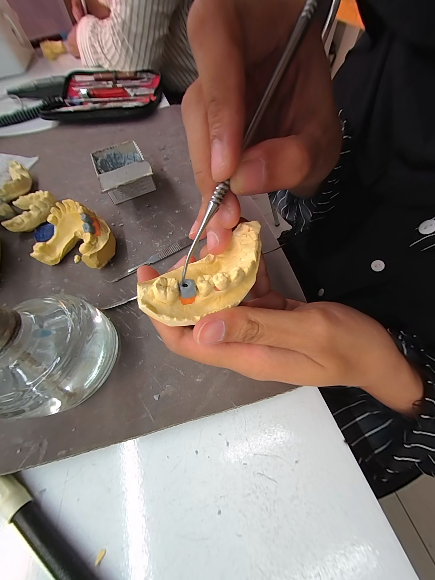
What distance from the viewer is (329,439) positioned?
122 mm

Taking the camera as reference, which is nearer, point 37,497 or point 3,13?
point 37,497

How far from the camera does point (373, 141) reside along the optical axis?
168 mm

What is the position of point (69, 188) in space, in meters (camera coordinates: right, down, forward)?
(-0.195, -0.134, 0.260)

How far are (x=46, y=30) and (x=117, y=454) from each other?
4.990 ft

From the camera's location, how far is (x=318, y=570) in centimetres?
9.6

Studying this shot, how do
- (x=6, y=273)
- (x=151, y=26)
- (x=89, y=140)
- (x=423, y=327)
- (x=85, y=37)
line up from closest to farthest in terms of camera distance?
(x=423, y=327), (x=6, y=273), (x=89, y=140), (x=151, y=26), (x=85, y=37)

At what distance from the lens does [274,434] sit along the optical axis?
0.125 metres

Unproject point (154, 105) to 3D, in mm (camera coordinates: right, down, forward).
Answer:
(-116, -342, 364)

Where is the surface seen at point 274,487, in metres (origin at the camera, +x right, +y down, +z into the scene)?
(0.033, 0.113, 0.113)

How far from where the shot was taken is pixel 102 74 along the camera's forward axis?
39.9 centimetres

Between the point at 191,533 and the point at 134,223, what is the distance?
25.0 cm

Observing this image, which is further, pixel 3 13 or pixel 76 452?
pixel 3 13

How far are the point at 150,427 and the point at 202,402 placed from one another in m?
0.036

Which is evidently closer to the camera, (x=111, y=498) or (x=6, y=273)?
(x=111, y=498)

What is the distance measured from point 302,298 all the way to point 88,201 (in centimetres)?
27.6

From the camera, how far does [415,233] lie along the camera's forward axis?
166 millimetres

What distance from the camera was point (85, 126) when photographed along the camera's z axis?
33.7 cm

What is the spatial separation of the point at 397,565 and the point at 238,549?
0.078m

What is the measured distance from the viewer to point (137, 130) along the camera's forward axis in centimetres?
32.6

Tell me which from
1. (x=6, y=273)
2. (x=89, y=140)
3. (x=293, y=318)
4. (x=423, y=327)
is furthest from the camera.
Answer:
(x=89, y=140)

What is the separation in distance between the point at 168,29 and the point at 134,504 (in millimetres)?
796

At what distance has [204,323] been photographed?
8.6 cm
